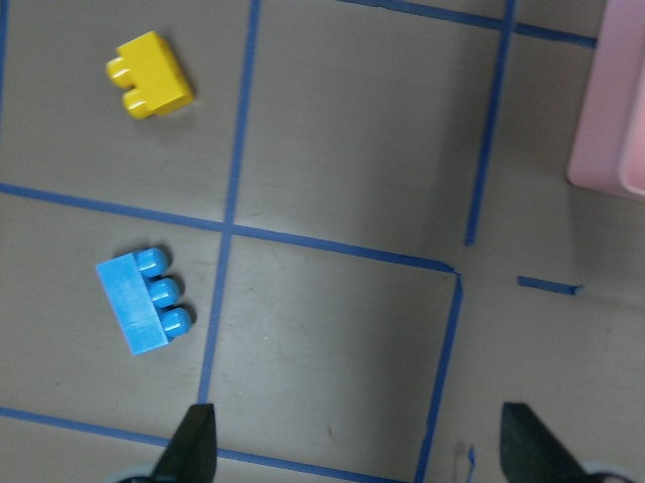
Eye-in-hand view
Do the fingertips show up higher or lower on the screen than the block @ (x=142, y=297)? In the image, the fingertips appear lower than the block @ (x=142, y=297).
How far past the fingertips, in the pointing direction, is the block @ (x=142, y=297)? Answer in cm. It's 28.4 centimeters.
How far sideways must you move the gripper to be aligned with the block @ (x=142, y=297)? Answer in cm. Should be 18.9 centimeters left.
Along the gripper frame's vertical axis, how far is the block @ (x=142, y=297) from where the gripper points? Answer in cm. You'd move 2.6 centimeters down.
